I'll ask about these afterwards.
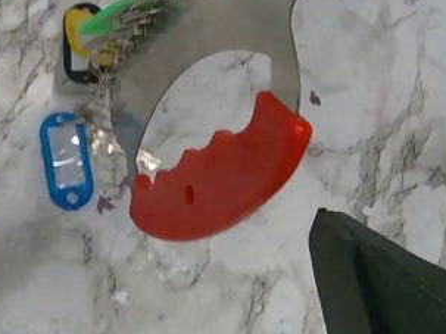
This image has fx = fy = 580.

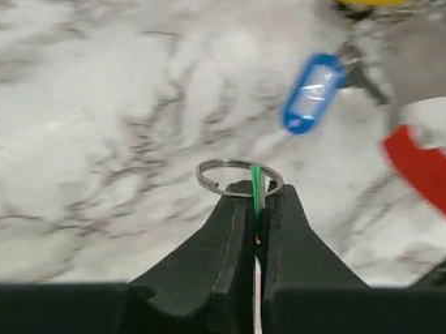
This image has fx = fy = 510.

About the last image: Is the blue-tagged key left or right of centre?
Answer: Right.
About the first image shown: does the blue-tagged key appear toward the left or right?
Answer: Left.
